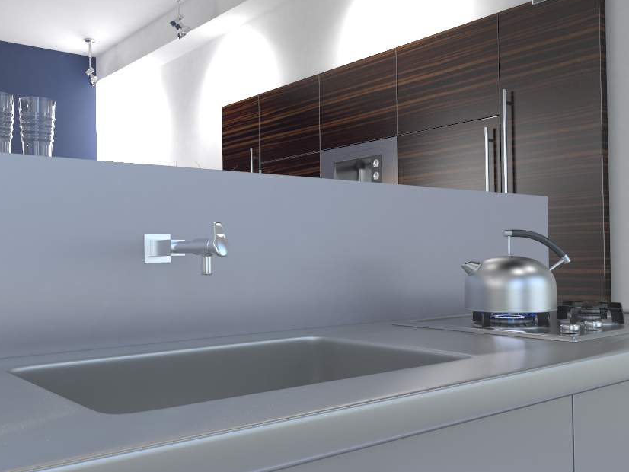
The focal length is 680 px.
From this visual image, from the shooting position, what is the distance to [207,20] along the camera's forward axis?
6.03 metres

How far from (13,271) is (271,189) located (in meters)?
0.65

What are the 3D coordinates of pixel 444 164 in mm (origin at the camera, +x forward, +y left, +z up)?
(4275, -812, 451)

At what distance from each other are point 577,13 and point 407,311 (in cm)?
242

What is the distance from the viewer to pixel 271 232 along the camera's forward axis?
1.67m

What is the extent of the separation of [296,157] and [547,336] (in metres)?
4.10

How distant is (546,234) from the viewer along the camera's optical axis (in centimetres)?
246

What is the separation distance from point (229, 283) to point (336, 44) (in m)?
3.91

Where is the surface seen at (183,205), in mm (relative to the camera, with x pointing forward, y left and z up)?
(1513, 296, 69)

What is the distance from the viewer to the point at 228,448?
0.72 m

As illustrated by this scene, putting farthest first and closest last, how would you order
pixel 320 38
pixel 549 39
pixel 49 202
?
1. pixel 320 38
2. pixel 549 39
3. pixel 49 202

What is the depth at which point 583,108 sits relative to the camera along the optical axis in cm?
358

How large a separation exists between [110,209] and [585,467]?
105 centimetres

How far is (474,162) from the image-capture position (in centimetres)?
410

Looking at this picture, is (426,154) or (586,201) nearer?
(586,201)

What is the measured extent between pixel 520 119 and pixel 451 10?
3.10 ft

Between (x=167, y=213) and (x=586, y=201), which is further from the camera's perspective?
(x=586, y=201)

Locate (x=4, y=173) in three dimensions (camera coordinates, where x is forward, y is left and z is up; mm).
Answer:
(1266, 591, 120)

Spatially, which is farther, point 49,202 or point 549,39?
point 549,39

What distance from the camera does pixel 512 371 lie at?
3.51 ft

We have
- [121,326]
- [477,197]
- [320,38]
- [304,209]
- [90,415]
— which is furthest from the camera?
[320,38]

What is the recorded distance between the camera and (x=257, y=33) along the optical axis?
19.5 feet

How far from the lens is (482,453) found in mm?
1040
